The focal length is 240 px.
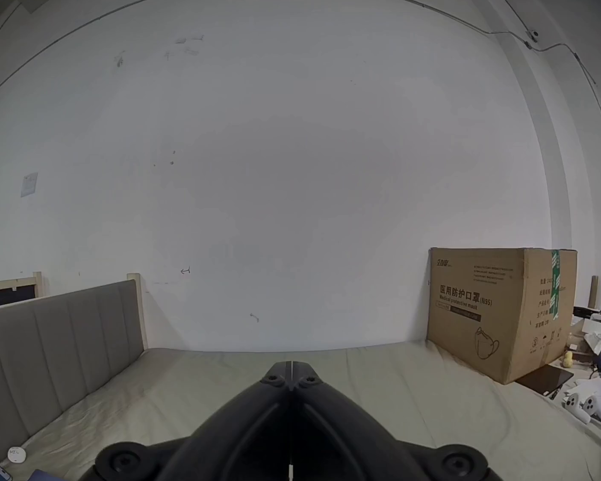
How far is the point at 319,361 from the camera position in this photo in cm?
96.3

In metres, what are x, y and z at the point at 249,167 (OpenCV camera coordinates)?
(-0.243, -0.353, 1.126)

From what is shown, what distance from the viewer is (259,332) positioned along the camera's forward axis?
3.585 feet

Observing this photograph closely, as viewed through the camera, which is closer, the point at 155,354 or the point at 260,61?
the point at 155,354

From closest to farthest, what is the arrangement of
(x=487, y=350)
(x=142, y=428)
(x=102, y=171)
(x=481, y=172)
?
(x=142, y=428)
(x=487, y=350)
(x=102, y=171)
(x=481, y=172)

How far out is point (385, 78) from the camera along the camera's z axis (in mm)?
1211

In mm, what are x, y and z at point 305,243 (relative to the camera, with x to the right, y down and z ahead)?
(25, 14, 1134)

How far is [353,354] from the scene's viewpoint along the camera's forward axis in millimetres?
1022

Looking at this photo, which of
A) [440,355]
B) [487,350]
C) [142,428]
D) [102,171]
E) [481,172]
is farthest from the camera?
[481,172]

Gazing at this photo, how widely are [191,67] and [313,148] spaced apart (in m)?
0.912

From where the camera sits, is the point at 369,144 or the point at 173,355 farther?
the point at 369,144

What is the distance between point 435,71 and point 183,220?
1830 mm

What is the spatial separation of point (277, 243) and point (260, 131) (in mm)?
575

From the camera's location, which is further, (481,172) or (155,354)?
(481,172)

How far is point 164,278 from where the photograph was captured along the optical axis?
3.490 feet

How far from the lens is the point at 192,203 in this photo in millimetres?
1094

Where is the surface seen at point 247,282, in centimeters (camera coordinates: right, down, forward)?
(-24.6, 19.6, 110.1)

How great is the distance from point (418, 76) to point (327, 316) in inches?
61.62

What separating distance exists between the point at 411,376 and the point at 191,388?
808 millimetres

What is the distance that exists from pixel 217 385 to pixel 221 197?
0.816m

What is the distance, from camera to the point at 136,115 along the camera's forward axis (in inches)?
42.59

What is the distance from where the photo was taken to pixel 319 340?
1.115 metres

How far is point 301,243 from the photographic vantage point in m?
1.132
